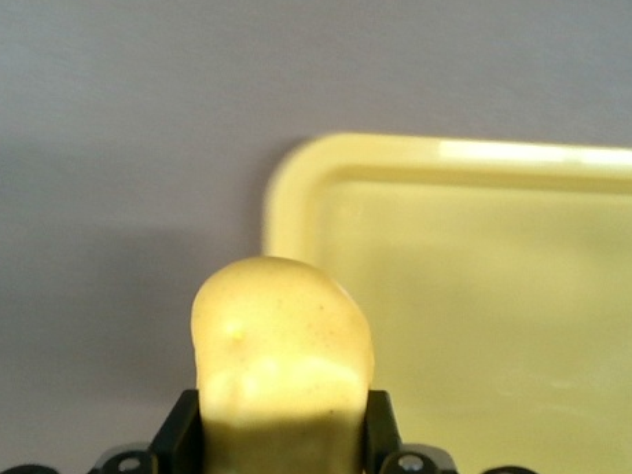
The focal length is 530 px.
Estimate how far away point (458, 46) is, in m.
0.26
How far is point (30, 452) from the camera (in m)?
0.29
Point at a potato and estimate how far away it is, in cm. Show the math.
Location: (282, 344)
Endpoints: (201, 410), (363, 410)
Span in the image = 363 - 201 = 162 px
Real span ~ 4.2 cm
Distance from the camera = focal length * real span / span in the image = 530 * 4.2 / 162 = 13.7 cm
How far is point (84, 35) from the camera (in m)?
0.26
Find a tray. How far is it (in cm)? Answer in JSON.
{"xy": [554, 293], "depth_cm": 28.8}
